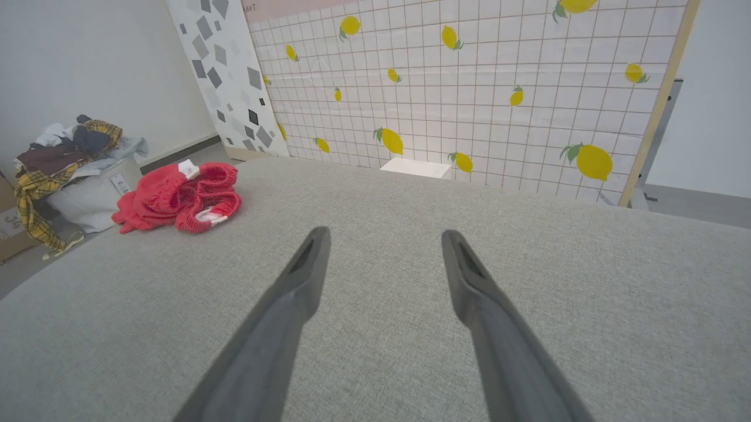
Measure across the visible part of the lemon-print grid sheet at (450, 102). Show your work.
Real size ≈ 122.9 cm
Endpoints: (271, 102), (655, 102)
Size in the image = 655 − 271 = 384 px
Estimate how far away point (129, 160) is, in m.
1.279
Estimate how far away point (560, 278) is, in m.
0.237
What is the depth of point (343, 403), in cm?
18.0
